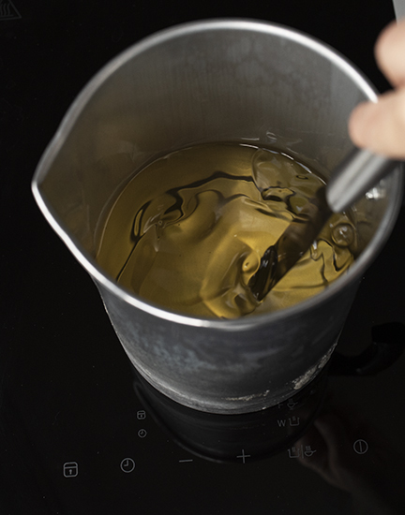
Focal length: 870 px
line length the metal stirring tool @ (318, 216) to pixel (367, 138): 8.3 centimeters
the metal stirring tool z distance from camera: 36.3 centimeters
pixel (367, 138) distance from lens: 28.3 centimeters
pixel (197, 181) ↔ pixel (87, 331) distance: 9.3 centimeters
pixel (197, 181) depth beyond pixel (215, 45): 8.0 centimeters
pixel (87, 331) distance from lens: 41.4 centimeters
